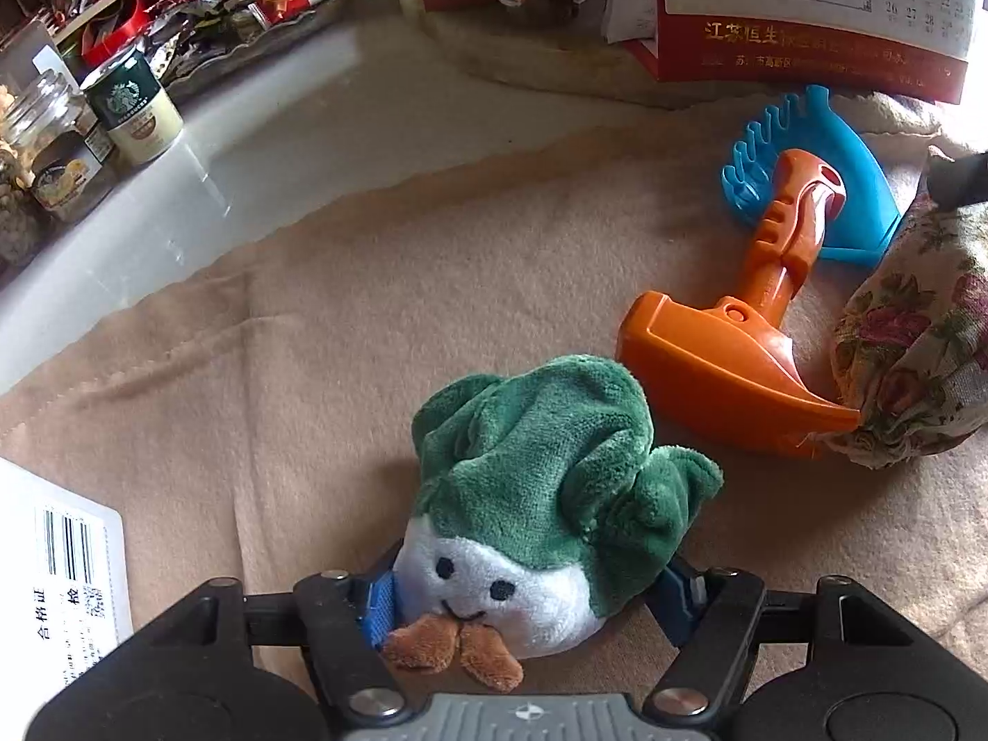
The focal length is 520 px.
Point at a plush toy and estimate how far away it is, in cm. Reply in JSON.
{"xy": [543, 477], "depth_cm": 11.3}
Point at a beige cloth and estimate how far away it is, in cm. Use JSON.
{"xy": [301, 365], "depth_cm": 18.5}
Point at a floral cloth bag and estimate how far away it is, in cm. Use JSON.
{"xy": [945, 339], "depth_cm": 11.4}
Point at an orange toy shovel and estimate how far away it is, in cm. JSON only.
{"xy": [724, 359], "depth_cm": 13.8}
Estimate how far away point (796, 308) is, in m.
0.188
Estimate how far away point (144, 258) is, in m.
0.217
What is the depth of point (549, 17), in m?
0.231
